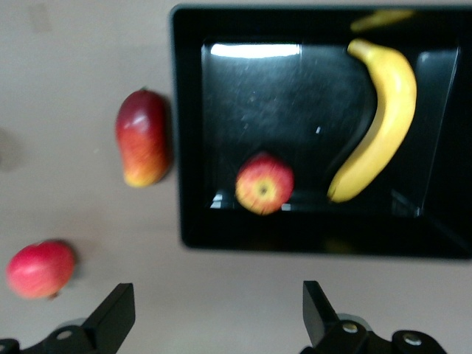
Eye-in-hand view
Within the frame, could more equal-width items be lined up side by side to the left of the banana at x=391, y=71 than to its right? -> yes
If we want the apple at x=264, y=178 and the banana less likely to touch, which way should the banana be nudged sideways in the picture, right or left? -> right
